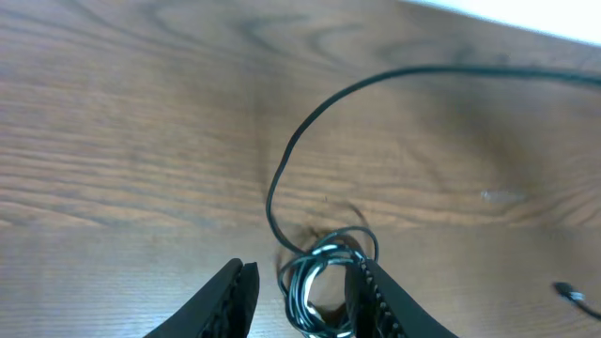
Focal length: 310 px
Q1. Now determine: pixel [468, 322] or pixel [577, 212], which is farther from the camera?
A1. pixel [577, 212]

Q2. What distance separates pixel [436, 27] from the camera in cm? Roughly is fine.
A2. 48

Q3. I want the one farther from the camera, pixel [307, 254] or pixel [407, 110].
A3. pixel [407, 110]

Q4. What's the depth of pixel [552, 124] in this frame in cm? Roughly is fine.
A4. 51

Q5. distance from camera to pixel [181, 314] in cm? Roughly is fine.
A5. 6

